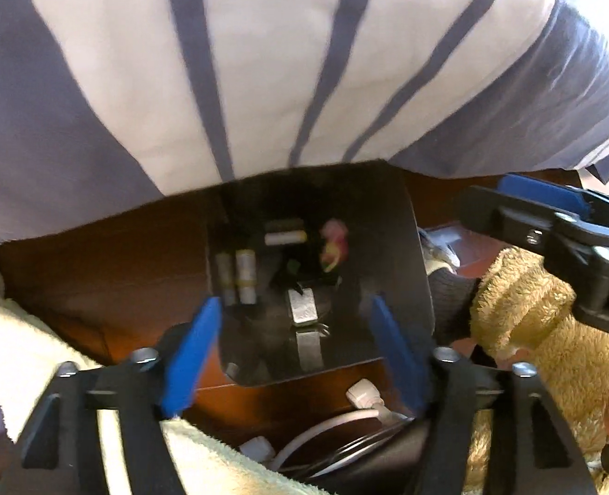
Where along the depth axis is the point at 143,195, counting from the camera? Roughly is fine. The distance between the lens and the point at 143,195 is 7 inches.
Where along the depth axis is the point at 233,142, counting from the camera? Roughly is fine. The distance between the lens and the point at 233,142 is 6 inches.
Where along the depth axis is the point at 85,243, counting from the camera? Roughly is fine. The distance between the lens and the point at 85,243 is 15 inches.
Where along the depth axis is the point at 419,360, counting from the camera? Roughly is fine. The distance between the lens and the point at 419,360 is 3 inches.
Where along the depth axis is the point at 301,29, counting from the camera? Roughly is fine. The distance between the lens and the point at 301,29 is 3 inches.
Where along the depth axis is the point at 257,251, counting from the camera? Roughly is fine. The distance between the lens and the point at 257,251 is 17 inches.
